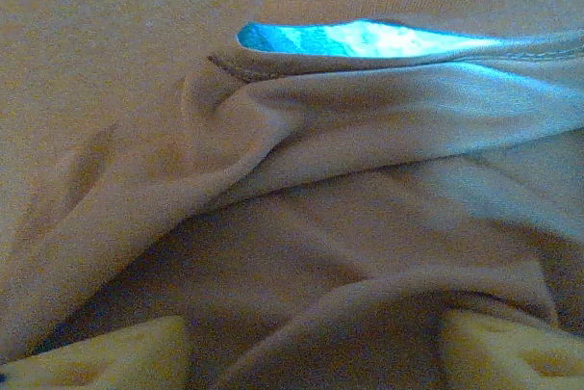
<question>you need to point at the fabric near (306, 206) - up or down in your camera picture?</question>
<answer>Camera frame says up.</answer>
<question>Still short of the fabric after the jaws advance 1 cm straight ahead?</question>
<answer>Yep</answer>
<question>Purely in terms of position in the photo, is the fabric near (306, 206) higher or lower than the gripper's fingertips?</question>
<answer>In the photo, the fabric near (306, 206) appears higher than the gripper's fingertips.</answer>
